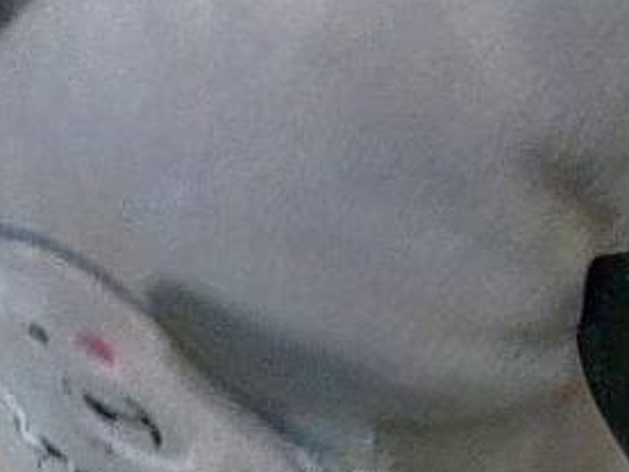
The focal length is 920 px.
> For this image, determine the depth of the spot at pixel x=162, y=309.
132 mm
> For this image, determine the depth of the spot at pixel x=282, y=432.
139 mm
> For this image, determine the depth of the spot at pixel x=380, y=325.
110 mm
